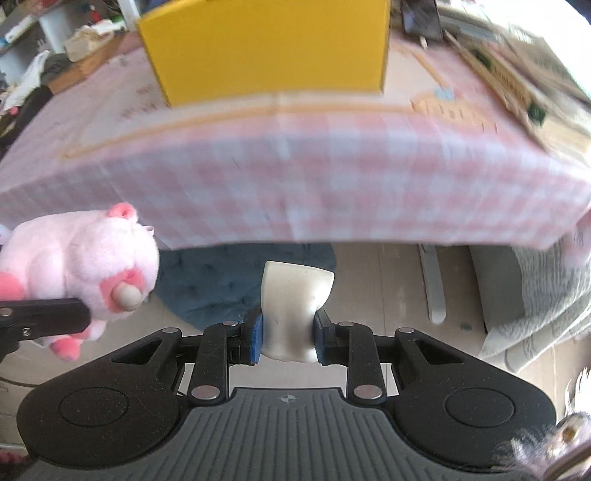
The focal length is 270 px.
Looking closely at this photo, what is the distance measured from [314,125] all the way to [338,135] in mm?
24

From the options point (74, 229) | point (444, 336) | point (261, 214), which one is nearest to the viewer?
point (74, 229)

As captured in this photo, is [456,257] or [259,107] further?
[456,257]

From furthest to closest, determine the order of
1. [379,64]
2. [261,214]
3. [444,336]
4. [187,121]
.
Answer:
[444,336], [261,214], [187,121], [379,64]

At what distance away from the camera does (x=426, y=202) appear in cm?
28.4

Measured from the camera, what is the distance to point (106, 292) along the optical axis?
4.60 inches

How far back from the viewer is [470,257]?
0.931 meters

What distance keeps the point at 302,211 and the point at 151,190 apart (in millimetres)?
178

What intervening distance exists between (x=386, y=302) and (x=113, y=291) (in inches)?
36.14

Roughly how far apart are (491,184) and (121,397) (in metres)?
0.344

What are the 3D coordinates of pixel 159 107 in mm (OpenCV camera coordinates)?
(-157, -172, 284)

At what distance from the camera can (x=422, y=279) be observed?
0.929 m

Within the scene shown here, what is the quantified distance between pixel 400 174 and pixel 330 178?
2.81 inches

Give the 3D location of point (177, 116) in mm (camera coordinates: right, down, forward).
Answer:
(-121, -143, 265)

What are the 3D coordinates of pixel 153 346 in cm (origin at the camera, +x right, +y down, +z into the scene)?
(-4.4, 3.3, 7.9)

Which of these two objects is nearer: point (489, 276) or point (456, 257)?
point (489, 276)

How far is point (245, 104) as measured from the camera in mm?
258

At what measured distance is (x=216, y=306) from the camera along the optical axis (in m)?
0.884

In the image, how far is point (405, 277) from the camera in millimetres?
942

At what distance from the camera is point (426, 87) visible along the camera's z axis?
26.2 cm

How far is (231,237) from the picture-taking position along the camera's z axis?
38.1 cm

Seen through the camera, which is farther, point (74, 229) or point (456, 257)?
point (456, 257)

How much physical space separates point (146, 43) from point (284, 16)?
139 mm
